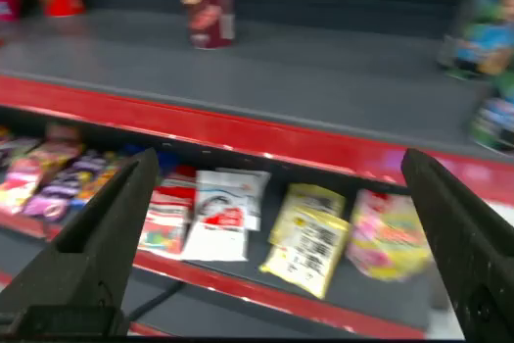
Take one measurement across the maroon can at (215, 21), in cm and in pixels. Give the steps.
Real size ≈ 7.0 cm
Endpoints: (188, 21), (234, 21)
Size in pixels = 234 - 188 = 46 px
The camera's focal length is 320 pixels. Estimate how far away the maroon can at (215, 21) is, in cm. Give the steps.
Depth = focal length · real size / size in pixels = 320 · 7.0 / 46 = 48.7 cm
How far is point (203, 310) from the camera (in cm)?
103.4
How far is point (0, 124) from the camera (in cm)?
109.7
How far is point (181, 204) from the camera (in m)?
0.744
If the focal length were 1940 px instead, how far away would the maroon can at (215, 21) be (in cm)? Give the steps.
Depth = focal length · real size / size in pixels = 1940 · 7.0 / 46 = 295.2 cm
